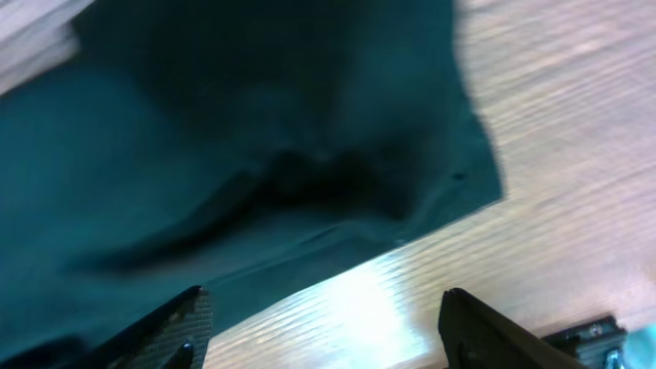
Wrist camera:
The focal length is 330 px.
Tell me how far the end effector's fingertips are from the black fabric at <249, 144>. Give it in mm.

About 92 mm straight-line.

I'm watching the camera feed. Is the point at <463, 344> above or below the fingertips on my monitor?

The point at <463, 344> appears below the fingertips in the photo.

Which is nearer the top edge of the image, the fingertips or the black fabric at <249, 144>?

The black fabric at <249, 144> is closer to the top edge than the fingertips.

